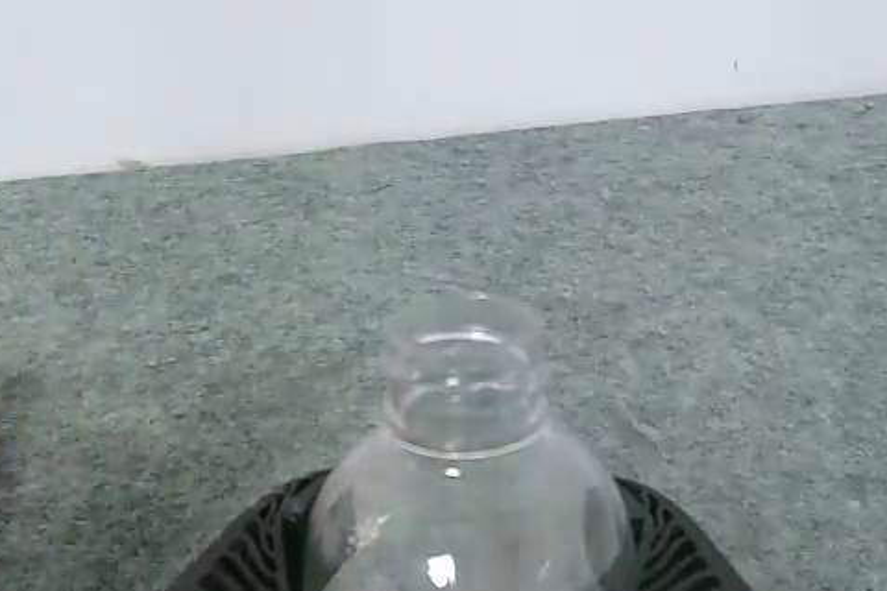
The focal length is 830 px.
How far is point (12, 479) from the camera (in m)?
0.28
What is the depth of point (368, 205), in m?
0.39
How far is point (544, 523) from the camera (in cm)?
10.9
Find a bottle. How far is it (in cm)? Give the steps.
Position in the image: (466, 562)
Edge pixels: (309, 530), (627, 530)
Size in the image = 627 − 309 = 318 px
True size ≈ 4.3 cm
Distance = focal length × true size / size in the image = 830 × 4.3 / 318 = 11.2 cm
